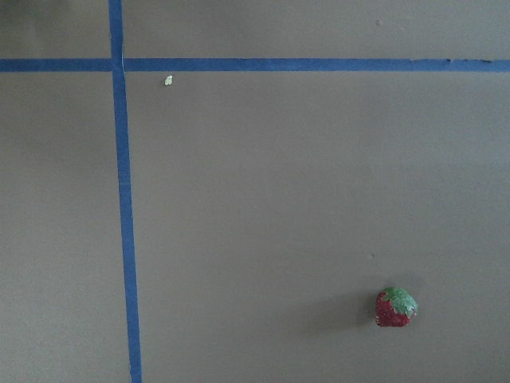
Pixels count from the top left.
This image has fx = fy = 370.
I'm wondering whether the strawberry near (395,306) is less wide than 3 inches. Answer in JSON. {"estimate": true}
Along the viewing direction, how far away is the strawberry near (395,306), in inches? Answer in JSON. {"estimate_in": 11.8}
